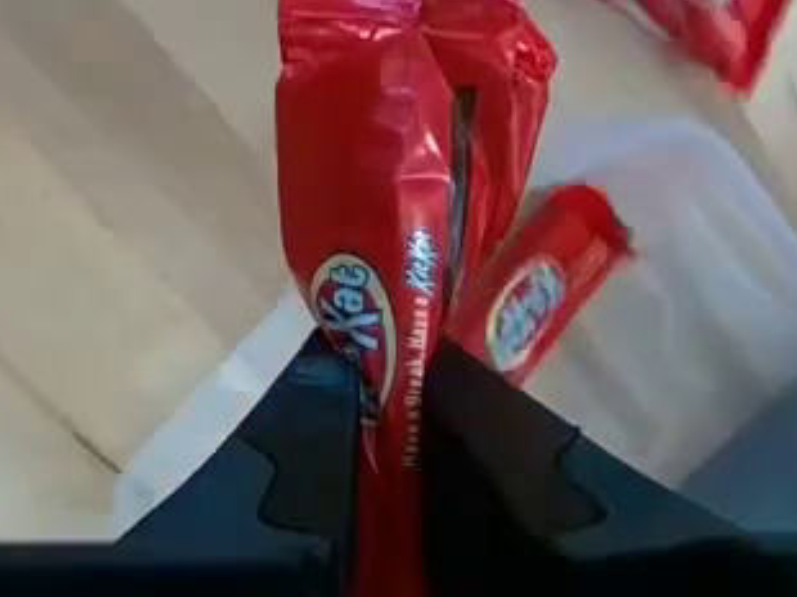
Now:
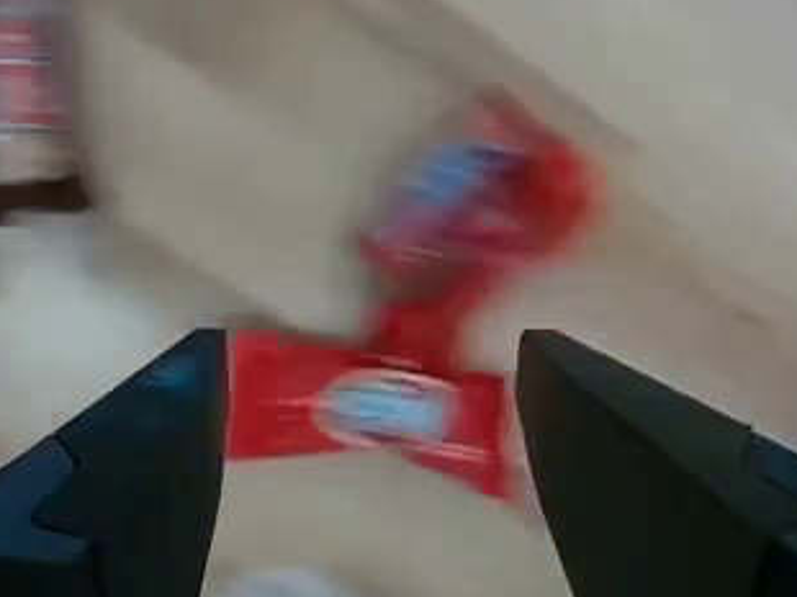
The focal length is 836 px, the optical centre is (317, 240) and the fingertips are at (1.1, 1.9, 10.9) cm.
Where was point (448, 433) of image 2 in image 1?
[731, 2]
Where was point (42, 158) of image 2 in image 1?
out of view
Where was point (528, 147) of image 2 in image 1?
out of view
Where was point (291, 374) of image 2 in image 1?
out of view
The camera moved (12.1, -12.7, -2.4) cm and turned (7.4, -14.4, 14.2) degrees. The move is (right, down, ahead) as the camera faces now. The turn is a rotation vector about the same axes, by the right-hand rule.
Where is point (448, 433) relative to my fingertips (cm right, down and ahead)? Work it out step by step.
Match in image 1: (731, 2)
Lens distortion: small
With the camera's turn undone = (731, 2) rotated by (-7.4, 14.4, -14.2) degrees = (937, -47)
Shift in x = 937 - 448 = 489 px
Pixels from centre = 937 - 317 = 620 px
Depth = (focal length * move right - pixels from centre * move ahead) / shift = (836 * 12.1 - 620 * (-2.4)) / 489 = (10115.6 - (-1488)) / 489 = 11603.6 / 489 = 23.7 cm
Right of the camera = (x - centre x) * depth / focal length = (448 - 317) * 23.7 / 836 = 3.7 cm
Down from the camera = (y - centre y) * depth / focal length = (433 - 240) * 23.7 / 836 = 5.5 cm
Offset = (right, down, depth) - fingertips = (3.7, 5.5, 23.7) - (1.1, 1.9, 10.9) = (2.6, 3.6, 12.8) cm
Between the fingers? no
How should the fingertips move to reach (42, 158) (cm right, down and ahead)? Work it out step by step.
Match in image 1: out of view, so can't triangulate
Estimated depth: about 21.2 cm
Right of the camera = (x - centre x) * depth / focal length = (42 - 317) * 21.2 / 836 = -7.0 cm
Down from the camera = (y - centre y) * depth / focal length = (158 - 240) * 21.2 / 836 = -2.1 cm
Offset = (right, down, depth) - fingertips = (-7.0, -2.1, 21.2) - (1.1, 1.9, 10.9) = (-8.1, -4.0, 10.3) cm
Between the fingers? no
